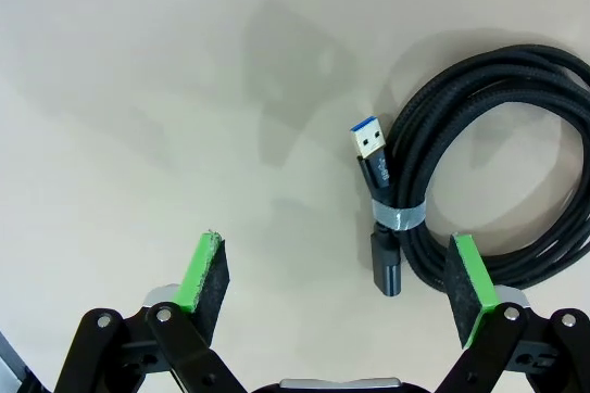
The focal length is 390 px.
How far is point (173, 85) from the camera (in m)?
0.160
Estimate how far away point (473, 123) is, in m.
0.164
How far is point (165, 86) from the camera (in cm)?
16.0
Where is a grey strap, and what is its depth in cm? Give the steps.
Location: (400, 219)
Opposite edges: (374, 215), (425, 216)
Apparent size = √((425 − 374)² + (216 − 215)²) = 51 px
True size ≈ 2.2 cm
Distance = focal length × true size ÷ apparent size = 390 × 2.2 ÷ 51 = 16.8 cm
